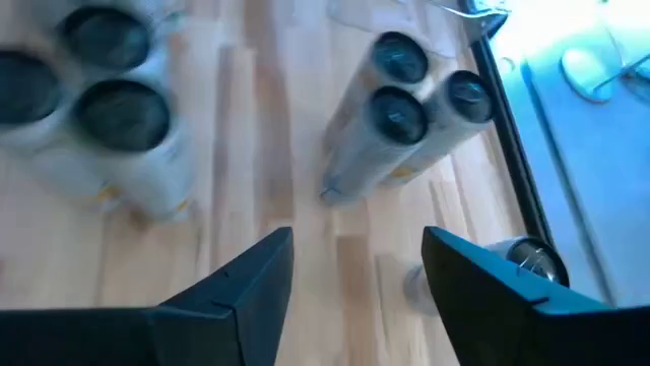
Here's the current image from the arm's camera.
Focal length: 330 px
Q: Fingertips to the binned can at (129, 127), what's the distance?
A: 6.4 inches away.
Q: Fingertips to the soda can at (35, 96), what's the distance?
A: 8.1 inches away.
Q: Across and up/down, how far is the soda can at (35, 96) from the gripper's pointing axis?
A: Move 7.1 inches to the left and 1.4 inches up.
